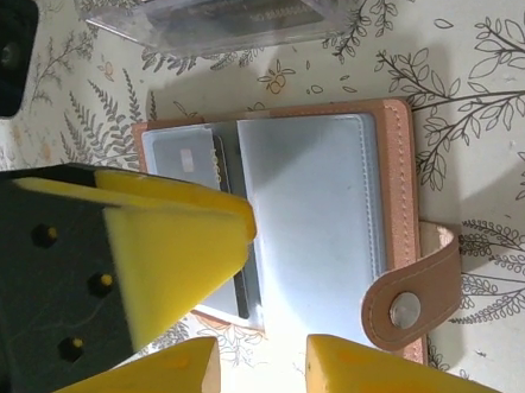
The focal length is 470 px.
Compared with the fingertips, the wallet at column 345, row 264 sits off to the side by 3.1 centimeters right.
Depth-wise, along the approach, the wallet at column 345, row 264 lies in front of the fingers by 7.0 centimeters.
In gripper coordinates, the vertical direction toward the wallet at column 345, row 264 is down.
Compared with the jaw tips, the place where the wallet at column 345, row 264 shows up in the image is higher.
